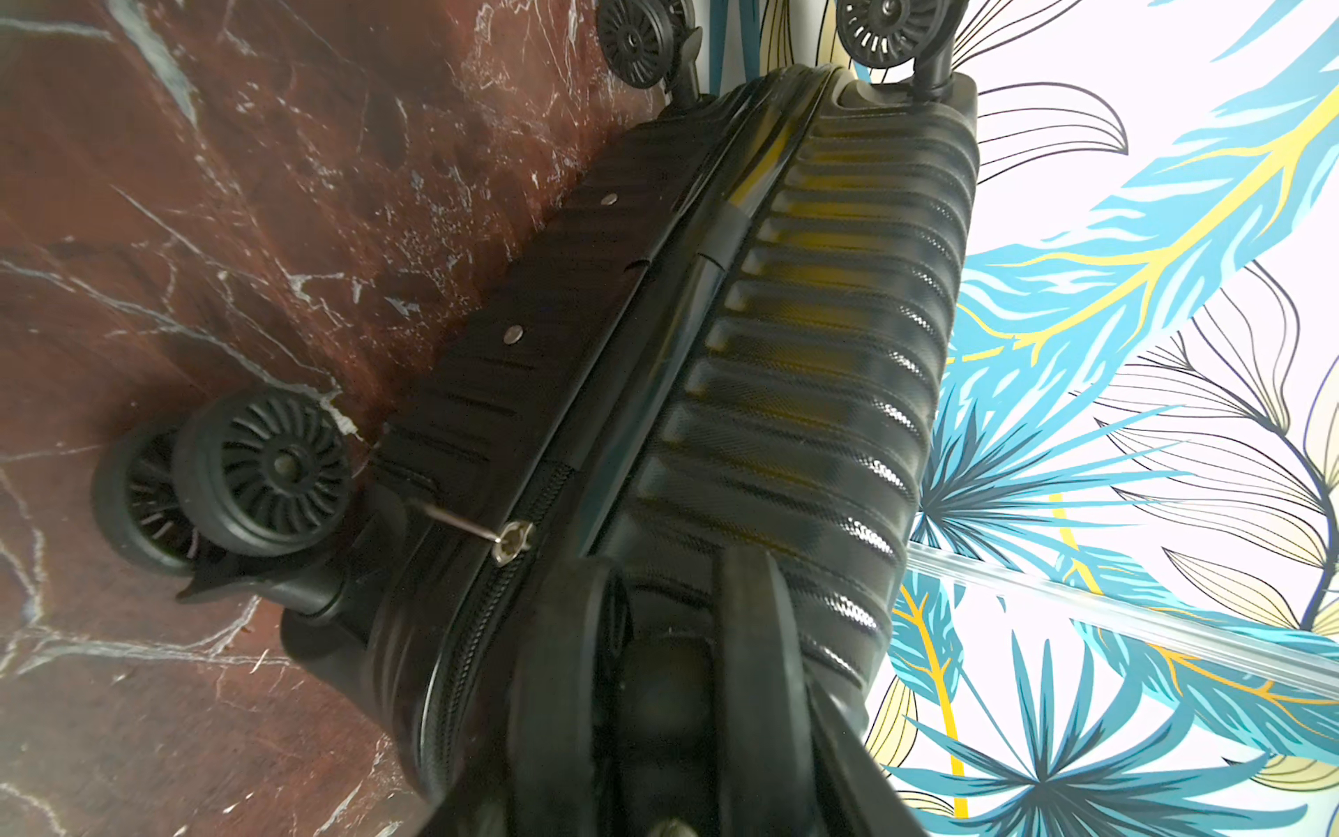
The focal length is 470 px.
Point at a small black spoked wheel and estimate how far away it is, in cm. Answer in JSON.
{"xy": [886, 30], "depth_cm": 21.2}
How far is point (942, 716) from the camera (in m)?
0.682
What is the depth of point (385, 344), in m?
0.223
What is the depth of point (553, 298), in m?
0.216
